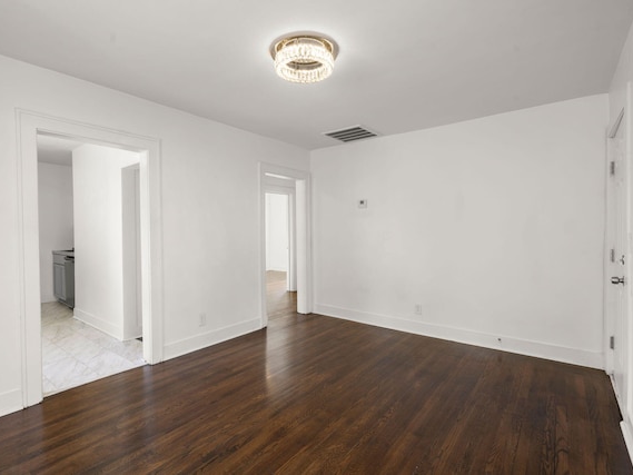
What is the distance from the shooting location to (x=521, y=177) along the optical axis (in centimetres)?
370

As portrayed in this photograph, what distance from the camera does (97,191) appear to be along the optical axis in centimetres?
444

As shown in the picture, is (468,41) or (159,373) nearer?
(468,41)

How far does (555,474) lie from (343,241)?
11.8 feet

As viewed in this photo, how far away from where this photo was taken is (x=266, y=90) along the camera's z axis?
308 cm

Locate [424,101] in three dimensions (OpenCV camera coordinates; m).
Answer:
(1.07, -1.35, 3.41)

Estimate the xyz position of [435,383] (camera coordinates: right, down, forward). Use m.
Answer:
(1.04, 1.28, 3.02)

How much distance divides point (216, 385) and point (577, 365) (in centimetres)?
346

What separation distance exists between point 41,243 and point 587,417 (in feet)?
26.9

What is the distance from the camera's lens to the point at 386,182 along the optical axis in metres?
4.69

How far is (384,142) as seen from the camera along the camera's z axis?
4.68 m

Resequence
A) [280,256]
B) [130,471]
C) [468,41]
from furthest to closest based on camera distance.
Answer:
[280,256]
[468,41]
[130,471]

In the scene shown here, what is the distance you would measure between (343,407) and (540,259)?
102 inches

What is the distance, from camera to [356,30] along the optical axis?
215 centimetres

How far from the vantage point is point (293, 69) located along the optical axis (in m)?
2.39

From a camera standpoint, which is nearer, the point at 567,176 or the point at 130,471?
the point at 130,471

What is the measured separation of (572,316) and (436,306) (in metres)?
1.33

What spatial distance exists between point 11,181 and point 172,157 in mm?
1395

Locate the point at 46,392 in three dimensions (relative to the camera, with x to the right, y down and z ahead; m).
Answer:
(-2.25, 1.29, 2.76)

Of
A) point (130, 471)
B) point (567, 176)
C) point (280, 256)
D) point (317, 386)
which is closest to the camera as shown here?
point (130, 471)

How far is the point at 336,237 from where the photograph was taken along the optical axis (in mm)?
5239

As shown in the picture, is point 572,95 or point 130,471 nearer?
point 130,471

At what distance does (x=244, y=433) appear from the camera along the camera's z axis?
7.37 feet
